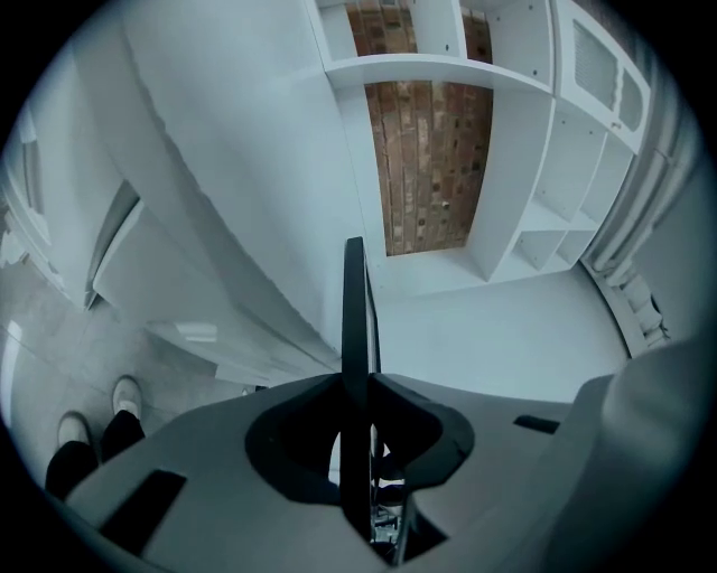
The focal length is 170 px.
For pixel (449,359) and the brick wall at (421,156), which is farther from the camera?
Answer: Pixel (449,359) is deeper.
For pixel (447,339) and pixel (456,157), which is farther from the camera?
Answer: Pixel (447,339) is deeper.
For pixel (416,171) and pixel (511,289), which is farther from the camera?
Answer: Pixel (511,289) is deeper.
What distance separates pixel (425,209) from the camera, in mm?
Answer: About 710 mm from the camera.
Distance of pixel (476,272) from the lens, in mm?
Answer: 672 mm, roughly.
